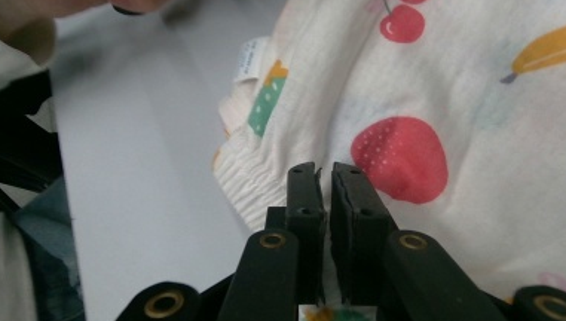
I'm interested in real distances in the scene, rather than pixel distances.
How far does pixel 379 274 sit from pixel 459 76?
0.253ft

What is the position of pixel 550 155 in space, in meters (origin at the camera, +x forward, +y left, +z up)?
(0.094, -0.080, 0.002)

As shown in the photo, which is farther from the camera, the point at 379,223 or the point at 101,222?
the point at 101,222

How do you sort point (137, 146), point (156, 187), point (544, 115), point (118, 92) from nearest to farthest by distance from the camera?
point (544, 115) → point (156, 187) → point (137, 146) → point (118, 92)

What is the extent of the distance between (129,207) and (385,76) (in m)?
0.147

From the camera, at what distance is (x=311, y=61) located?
119mm

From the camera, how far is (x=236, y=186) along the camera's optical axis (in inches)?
4.44

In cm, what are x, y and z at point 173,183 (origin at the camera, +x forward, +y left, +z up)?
(17.0, 5.7, -1.2)

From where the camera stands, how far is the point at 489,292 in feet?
0.240

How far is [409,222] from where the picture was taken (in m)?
0.087

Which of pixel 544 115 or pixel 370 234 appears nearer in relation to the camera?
pixel 370 234

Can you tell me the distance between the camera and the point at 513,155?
9.8 cm

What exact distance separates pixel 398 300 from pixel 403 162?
5.5 centimetres

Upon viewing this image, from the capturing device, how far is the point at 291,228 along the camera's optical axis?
7.3cm

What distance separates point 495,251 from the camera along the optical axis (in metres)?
0.077

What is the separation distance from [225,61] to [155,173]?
0.241ft

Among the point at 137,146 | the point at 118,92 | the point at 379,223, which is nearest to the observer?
the point at 379,223

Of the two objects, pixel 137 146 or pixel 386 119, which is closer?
pixel 386 119

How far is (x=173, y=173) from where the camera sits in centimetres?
17.3

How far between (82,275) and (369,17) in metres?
0.189

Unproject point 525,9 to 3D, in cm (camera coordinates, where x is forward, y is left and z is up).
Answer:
(10.5, -8.1, 5.0)

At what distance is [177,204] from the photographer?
16.3 cm

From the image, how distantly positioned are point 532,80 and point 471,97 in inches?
0.70
